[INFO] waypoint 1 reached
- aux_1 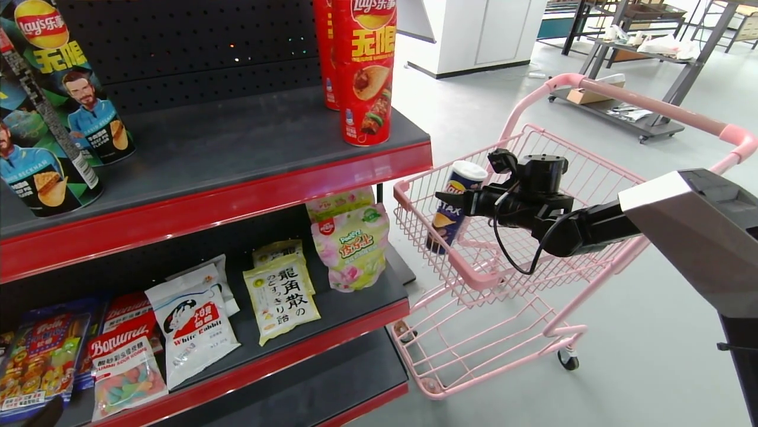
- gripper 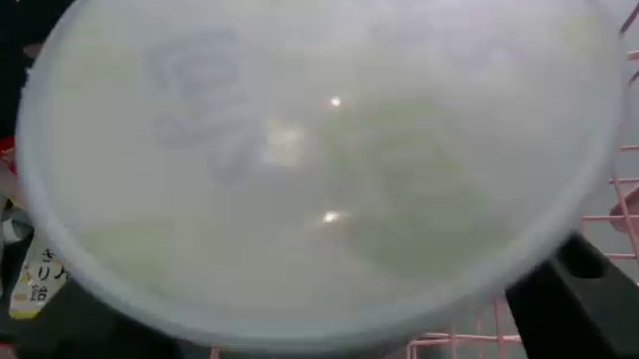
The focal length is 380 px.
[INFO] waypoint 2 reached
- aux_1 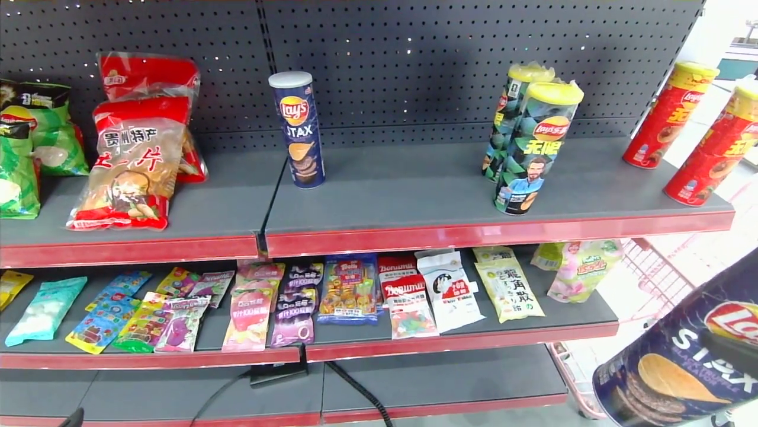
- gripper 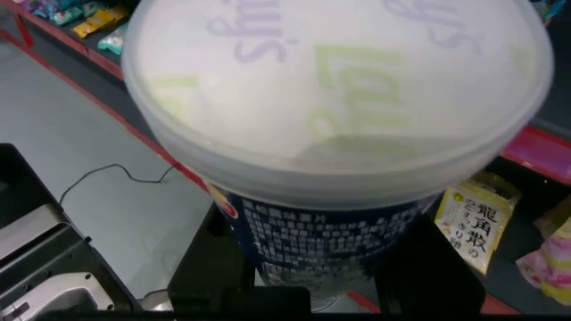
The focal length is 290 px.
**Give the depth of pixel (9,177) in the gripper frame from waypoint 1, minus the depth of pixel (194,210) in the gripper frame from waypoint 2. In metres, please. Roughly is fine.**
-1.02 m

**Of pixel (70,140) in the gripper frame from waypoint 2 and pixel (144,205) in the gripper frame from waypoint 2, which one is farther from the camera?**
Pixel (70,140) in the gripper frame from waypoint 2

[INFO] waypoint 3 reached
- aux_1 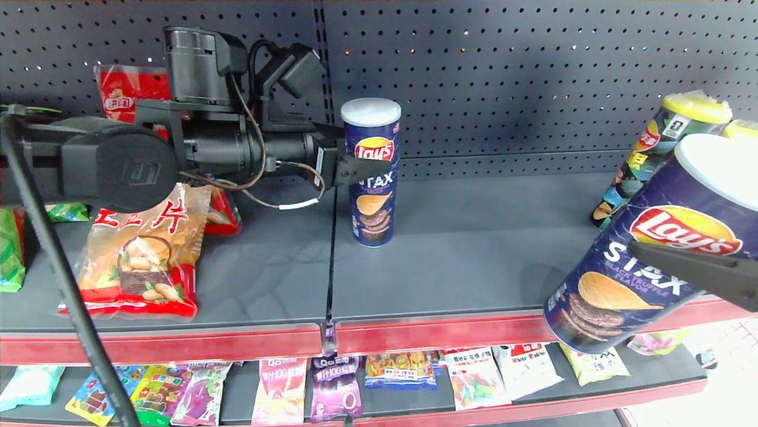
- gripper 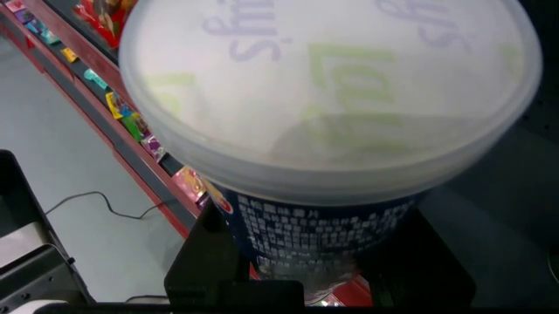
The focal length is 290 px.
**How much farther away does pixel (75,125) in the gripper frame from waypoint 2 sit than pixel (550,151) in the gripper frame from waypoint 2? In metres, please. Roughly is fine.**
1.30 m

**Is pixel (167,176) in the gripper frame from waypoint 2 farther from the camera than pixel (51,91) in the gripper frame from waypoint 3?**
No

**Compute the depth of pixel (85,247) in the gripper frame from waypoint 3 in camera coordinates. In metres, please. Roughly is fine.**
1.22 m

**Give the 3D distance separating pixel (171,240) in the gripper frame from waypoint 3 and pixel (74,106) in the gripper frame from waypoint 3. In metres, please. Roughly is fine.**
0.99 m

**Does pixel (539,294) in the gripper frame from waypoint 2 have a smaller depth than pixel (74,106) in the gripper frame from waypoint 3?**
Yes

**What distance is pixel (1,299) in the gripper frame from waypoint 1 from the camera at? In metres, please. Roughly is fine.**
0.45 m

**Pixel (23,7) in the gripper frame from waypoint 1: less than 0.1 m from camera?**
No

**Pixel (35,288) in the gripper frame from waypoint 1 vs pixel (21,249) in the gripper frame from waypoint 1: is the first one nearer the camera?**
Yes

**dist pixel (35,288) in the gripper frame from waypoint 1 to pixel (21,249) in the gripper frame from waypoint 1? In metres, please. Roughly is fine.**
0.10 m

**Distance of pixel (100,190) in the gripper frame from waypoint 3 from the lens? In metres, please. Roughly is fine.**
1.35 m

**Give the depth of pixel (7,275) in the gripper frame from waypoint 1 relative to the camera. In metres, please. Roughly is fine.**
0.47 m

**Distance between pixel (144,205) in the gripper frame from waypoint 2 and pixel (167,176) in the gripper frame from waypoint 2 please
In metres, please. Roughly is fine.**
0.16 m

